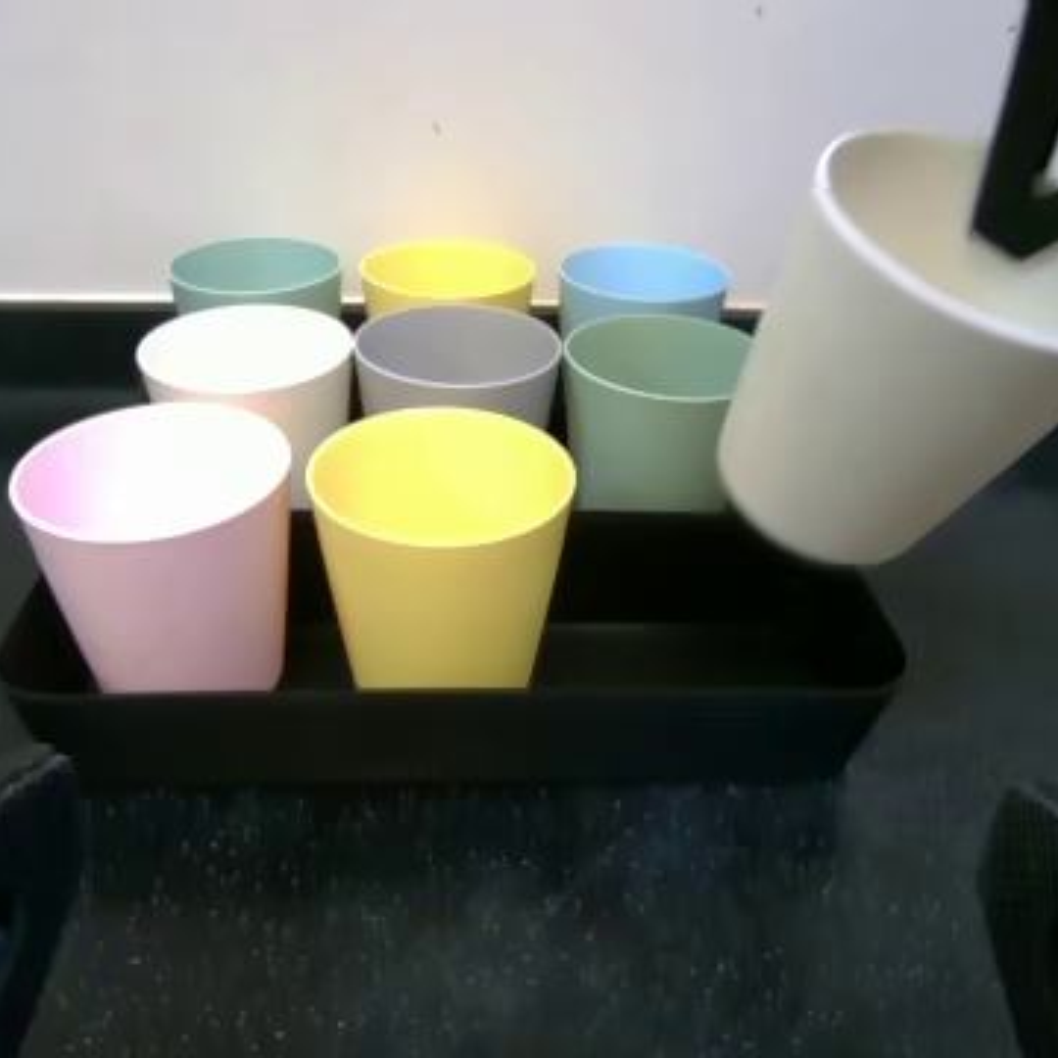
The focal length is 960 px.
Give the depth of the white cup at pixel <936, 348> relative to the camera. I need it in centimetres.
17 centimetres
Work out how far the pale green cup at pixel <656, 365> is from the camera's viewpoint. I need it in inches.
14 inches
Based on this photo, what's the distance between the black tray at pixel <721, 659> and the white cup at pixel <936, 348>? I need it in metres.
0.17 metres
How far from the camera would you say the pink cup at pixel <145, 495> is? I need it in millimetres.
293 millimetres
